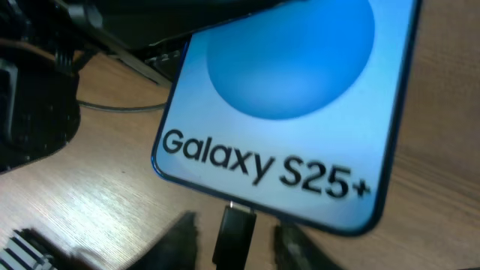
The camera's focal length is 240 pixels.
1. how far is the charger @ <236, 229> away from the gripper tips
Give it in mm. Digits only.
16
